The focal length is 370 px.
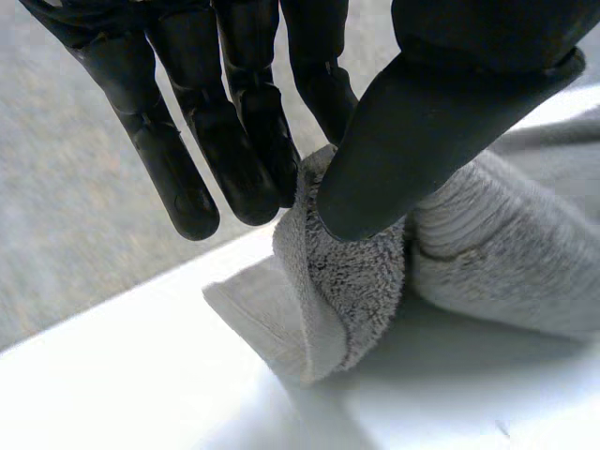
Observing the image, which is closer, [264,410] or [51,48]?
[264,410]

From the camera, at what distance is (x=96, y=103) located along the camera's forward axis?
1.735 feet

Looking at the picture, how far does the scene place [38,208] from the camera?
520mm

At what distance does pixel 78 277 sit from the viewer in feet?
1.81

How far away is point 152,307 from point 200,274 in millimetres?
82

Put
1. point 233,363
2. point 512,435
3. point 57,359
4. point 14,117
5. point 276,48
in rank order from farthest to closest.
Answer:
1. point 276,48
2. point 14,117
3. point 57,359
4. point 233,363
5. point 512,435

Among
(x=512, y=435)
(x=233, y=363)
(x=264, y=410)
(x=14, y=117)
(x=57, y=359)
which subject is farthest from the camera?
(x=14, y=117)

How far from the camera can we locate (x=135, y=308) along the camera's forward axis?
1.554 ft

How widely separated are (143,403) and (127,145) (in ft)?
1.34

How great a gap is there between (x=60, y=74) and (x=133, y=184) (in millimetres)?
175

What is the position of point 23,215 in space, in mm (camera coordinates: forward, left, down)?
(515, 391, -18)

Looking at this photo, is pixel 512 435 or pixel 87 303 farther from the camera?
pixel 87 303

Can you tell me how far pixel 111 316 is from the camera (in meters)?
0.48

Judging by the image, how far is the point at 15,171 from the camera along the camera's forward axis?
19.83 inches

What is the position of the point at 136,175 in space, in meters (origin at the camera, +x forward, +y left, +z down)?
(0.563, 0.253, -0.080)

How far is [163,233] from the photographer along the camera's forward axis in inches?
23.21

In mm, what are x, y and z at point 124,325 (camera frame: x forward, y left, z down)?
(433, 209, 116)

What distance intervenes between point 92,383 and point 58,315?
0.29 m

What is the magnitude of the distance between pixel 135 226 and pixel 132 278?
8.4 centimetres

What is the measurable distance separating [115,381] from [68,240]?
315 millimetres

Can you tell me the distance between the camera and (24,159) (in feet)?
1.66

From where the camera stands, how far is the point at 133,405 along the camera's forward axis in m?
0.27

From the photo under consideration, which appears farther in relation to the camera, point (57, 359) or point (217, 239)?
point (217, 239)
